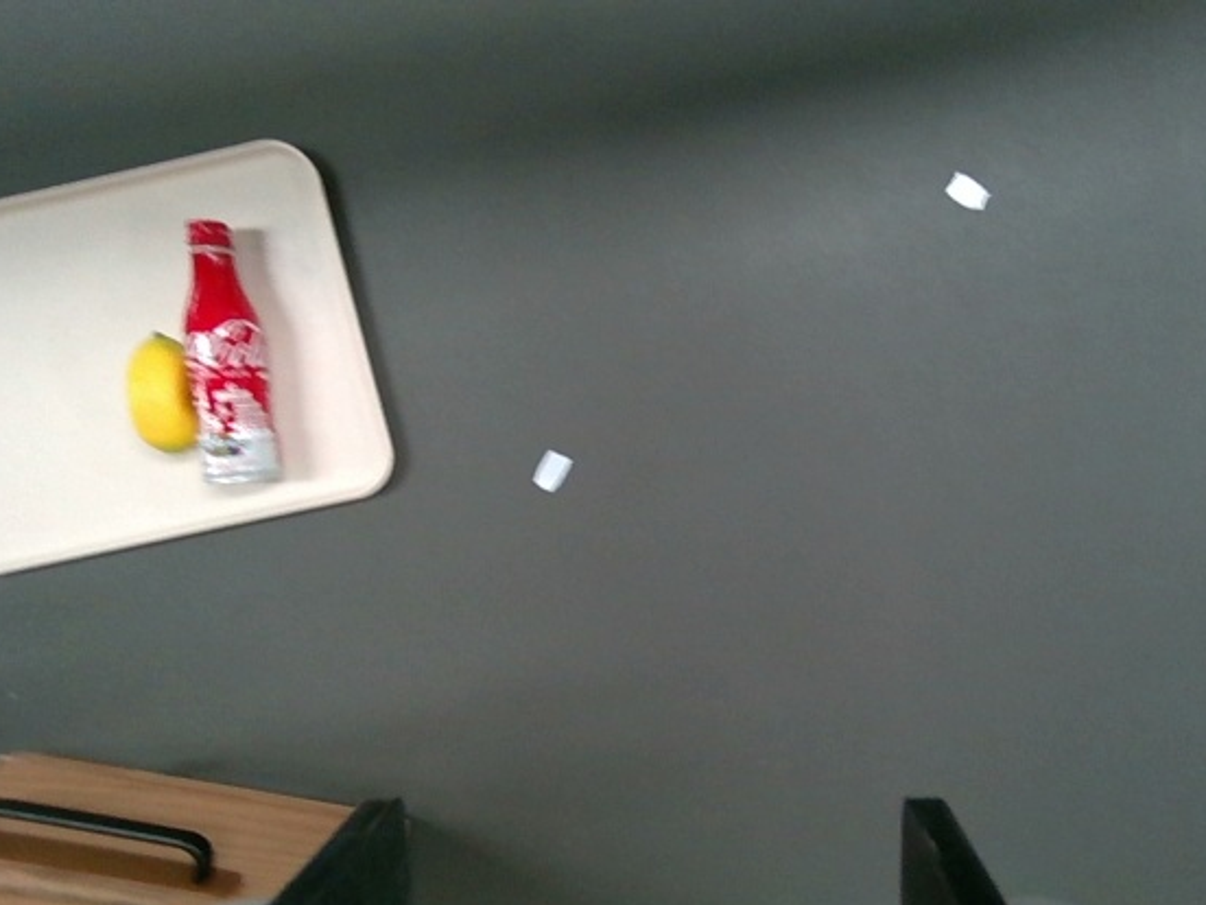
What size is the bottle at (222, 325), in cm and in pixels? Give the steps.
Physical span ≈ 18.7 cm
Edges: (211, 221), (241, 482)
Span in pixels = √((241 − 211)² + (482 − 221)²) = 263 px
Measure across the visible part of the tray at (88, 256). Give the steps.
Physical span ≈ 26.8 cm
Edges: (120, 174), (195, 531)
Span in pixels = √((195 − 120)² + (531 − 174)²) = 365 px
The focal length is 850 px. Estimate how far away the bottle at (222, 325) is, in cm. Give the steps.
Distance from the camera = focal length × physical span / span in pixels = 850 × 18.7 / 263 = 60.4 cm
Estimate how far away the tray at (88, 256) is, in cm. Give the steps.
Distance from the camera = focal length × physical span / span in pixels = 850 × 26.8 / 365 = 62.4 cm
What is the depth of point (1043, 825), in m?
0.671
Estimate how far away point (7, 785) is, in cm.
60.2
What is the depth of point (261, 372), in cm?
60.3
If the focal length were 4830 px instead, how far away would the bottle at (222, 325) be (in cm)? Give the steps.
Distance from the camera = focal length × physical span / span in pixels = 4830 × 18.7 / 263 = 343.4 cm
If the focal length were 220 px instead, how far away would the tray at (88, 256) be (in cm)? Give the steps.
Distance from the camera = focal length × physical span / span in pixels = 220 × 26.8 / 365 = 16.2 cm
